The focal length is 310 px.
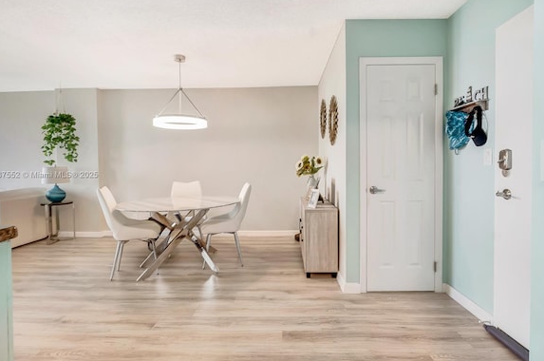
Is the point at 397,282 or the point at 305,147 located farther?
the point at 305,147

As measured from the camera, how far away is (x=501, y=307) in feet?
6.68

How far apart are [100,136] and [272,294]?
13.3ft

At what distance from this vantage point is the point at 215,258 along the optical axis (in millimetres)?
3874

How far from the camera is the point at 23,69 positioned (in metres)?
4.17

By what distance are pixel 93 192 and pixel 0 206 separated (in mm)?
1165

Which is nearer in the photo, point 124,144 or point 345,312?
point 345,312

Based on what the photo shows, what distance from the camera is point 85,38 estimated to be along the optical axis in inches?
122

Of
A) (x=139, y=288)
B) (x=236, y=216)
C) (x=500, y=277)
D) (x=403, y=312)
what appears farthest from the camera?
(x=236, y=216)

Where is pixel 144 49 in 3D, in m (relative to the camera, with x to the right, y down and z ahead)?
(-1.39, -1.43, 3.41)

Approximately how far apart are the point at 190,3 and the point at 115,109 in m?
3.37

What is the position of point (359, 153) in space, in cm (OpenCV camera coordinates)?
(78, -24, 273)

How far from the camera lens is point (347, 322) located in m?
2.25

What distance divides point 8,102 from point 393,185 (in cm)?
634

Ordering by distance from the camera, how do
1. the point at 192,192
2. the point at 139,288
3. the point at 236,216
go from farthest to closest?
1. the point at 192,192
2. the point at 236,216
3. the point at 139,288

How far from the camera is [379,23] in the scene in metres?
2.68

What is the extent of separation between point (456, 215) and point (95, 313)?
305 cm

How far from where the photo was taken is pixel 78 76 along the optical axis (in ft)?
14.5

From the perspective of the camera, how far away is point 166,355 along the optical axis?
1.91 metres

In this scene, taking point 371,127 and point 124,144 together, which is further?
point 124,144

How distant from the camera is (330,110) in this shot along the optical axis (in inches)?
137

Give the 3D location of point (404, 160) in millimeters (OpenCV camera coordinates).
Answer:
(1184, -182, 2712)

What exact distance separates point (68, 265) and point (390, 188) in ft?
12.2
